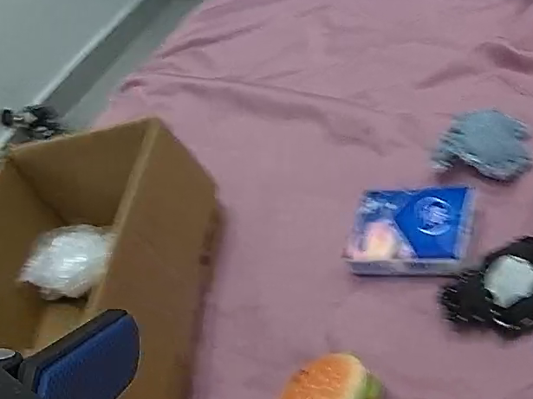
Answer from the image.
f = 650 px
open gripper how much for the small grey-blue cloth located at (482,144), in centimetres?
5.7cm.
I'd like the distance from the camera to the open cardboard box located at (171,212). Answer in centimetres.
38.3cm.
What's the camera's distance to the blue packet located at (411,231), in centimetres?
36.0cm.
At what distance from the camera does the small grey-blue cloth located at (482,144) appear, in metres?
0.390m.
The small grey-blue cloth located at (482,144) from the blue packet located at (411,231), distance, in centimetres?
7.5cm.
